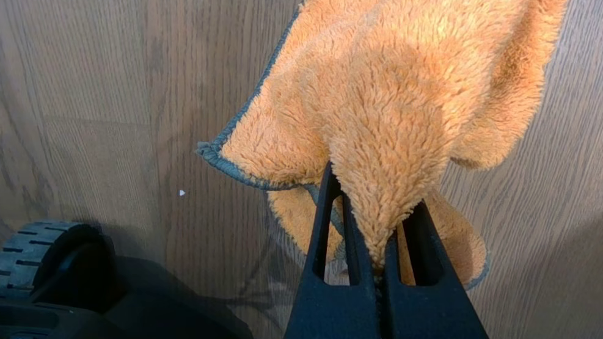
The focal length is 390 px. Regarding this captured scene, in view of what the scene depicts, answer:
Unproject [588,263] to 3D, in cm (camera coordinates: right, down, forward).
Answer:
(37.0, 12.2, 47.2)

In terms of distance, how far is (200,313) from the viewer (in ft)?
1.81

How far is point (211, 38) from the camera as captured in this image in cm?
42.0

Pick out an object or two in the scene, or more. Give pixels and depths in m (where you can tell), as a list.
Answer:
- cloth (405, 77)
- brown planks (94, 77): 0.451 m

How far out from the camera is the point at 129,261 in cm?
53.8

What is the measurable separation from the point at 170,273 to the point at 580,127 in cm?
53.7

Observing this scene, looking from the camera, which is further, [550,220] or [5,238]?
[5,238]

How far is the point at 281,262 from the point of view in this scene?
0.51 m

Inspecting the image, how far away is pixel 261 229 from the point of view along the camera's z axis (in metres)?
0.50

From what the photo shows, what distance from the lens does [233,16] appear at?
41.0 centimetres

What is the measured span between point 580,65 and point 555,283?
284mm

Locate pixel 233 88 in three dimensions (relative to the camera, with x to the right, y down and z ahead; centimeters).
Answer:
(-7.4, -8.8, 43.7)

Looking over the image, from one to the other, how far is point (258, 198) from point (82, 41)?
25.3cm

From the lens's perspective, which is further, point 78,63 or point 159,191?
point 159,191

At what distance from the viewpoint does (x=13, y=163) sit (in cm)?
50.3

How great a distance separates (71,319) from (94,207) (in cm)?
18.7

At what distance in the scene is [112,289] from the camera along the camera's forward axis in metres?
0.54

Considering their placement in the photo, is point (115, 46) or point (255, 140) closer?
point (255, 140)
